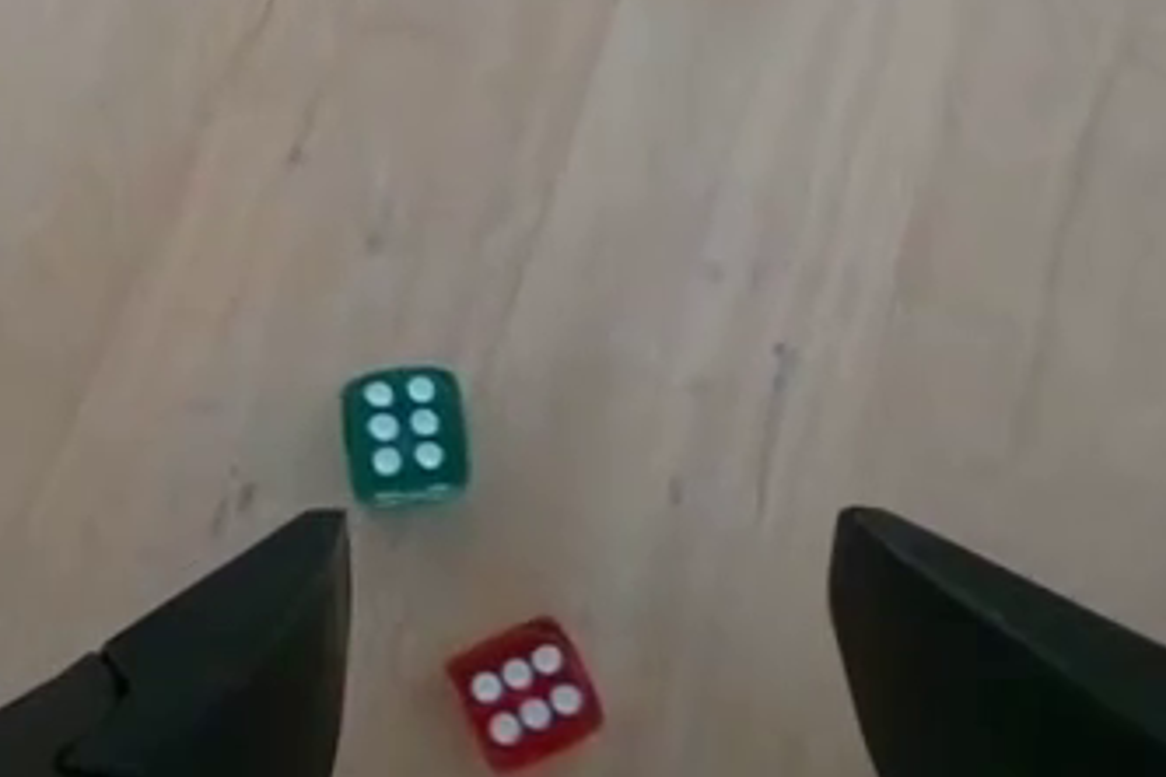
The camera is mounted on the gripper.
* **true width of the tiny green die at pixel <404, 435>:** 0.014m
* **d(the tiny green die at pixel <404, 435>, the tiny red die at pixel <523, 694>):** 0.031m
* **estimated depth of the tiny green die at pixel <404, 435>:** 0.130m
